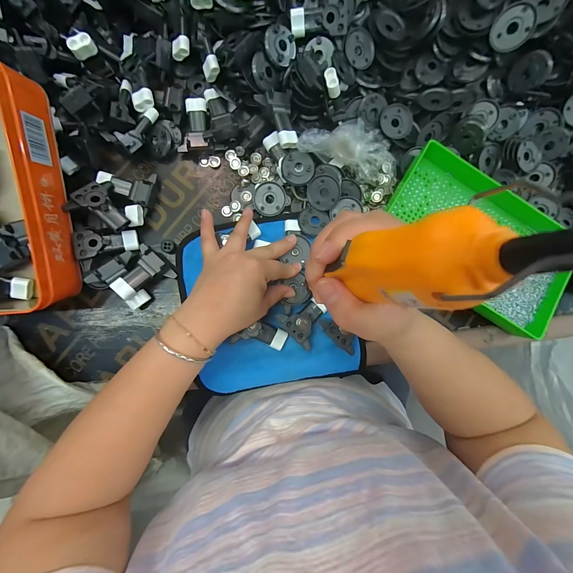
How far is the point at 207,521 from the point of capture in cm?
21.6

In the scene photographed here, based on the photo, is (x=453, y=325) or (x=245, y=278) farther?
(x=453, y=325)

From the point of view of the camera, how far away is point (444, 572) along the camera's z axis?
0.162 m

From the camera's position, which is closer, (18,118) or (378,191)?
(18,118)

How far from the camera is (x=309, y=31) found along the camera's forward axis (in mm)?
319

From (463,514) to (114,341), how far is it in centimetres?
38.6

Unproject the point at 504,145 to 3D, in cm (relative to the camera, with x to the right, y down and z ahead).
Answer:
(29.3, -18.9, 36.1)

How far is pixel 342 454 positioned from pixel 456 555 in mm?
96

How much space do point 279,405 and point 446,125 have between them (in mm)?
430

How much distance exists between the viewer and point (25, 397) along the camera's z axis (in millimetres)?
307

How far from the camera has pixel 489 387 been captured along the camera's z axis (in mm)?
242

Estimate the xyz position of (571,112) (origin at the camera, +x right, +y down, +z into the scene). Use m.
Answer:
(0.364, -0.221, 0.342)

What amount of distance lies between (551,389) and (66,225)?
0.854 m

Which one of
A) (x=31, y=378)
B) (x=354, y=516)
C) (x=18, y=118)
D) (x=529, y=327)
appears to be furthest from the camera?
(x=529, y=327)

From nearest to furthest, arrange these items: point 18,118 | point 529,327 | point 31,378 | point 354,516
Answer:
point 354,516 < point 18,118 < point 31,378 < point 529,327

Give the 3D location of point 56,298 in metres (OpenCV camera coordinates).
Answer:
(-0.253, 0.013, 0.295)

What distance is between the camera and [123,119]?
31.6 cm

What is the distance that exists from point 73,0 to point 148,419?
0.454 m

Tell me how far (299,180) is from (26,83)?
0.927 ft

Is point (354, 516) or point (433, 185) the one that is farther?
point (433, 185)

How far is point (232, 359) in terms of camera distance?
0.334 meters

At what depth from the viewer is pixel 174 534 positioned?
22.1 cm

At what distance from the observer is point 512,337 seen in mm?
351
